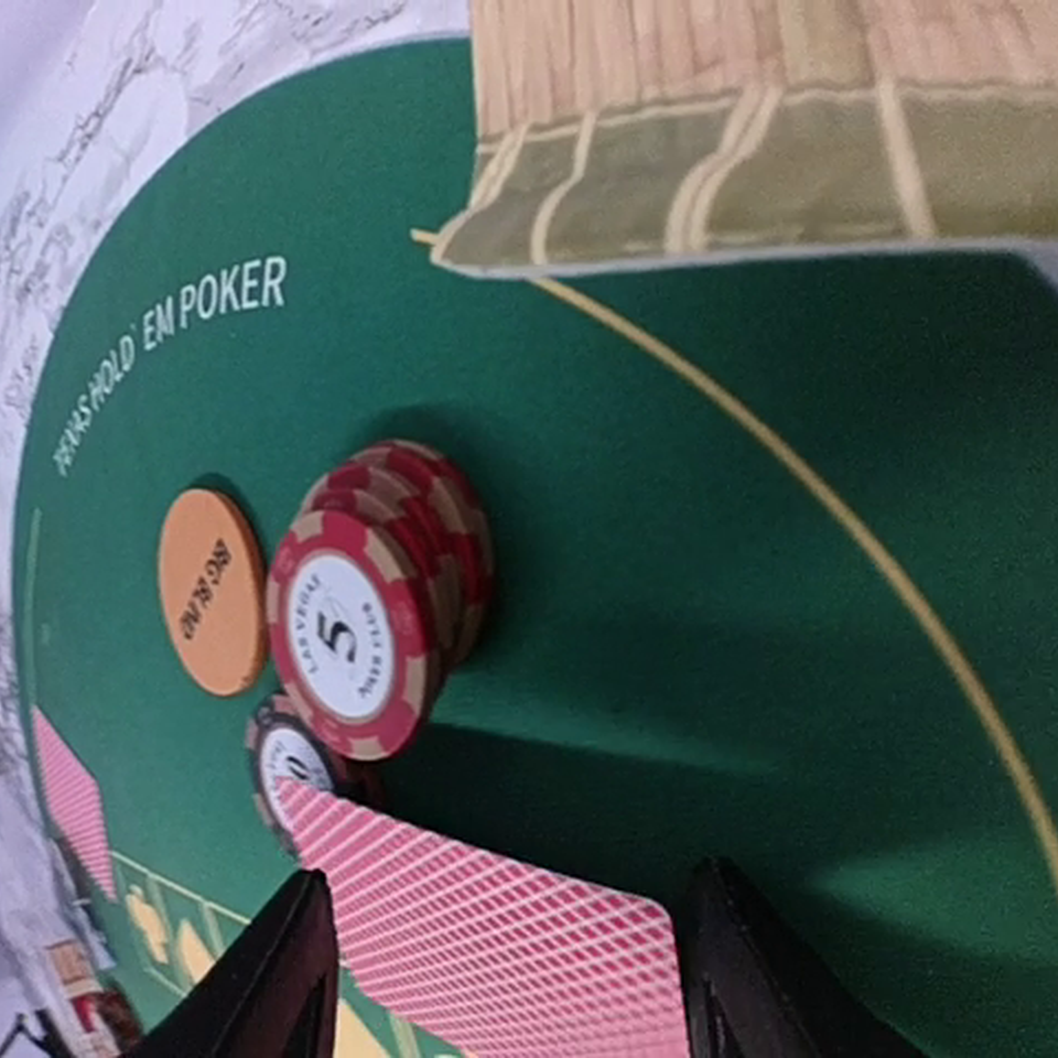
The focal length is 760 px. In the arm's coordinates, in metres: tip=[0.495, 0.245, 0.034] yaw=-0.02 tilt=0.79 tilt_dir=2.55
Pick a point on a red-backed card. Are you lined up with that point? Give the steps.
Red-backed card: at (505, 957)
Going straight down, the gripper lands at: (561, 878)
Offset right in the image ≈ -0.012 m
Offset up in the image ≈ -0.020 m
Image right, in the arm's axes = (cos(yaw), sin(yaw)) = (cos(-0.02), sin(-0.02)) = (1.000, -0.020)
Image up, in the arm's axes = (-sin(yaw), cos(yaw)) = (0.020, 1.000)
Move = offset right × image right + offset up × image up = -0.012 × (1.000, -0.020) + (-0.020) × (0.020, 1.000) = (-0.012, -0.020) m
New position = tip + move = (0.495, 0.245) + (-0.012, -0.020) = (0.483, 0.225) m
Length of the move = √((-0.012)² + (-0.020)²) = 0.023 m
Lined up (within 0.02 m)? 0.023 ≥ 0.02, so no
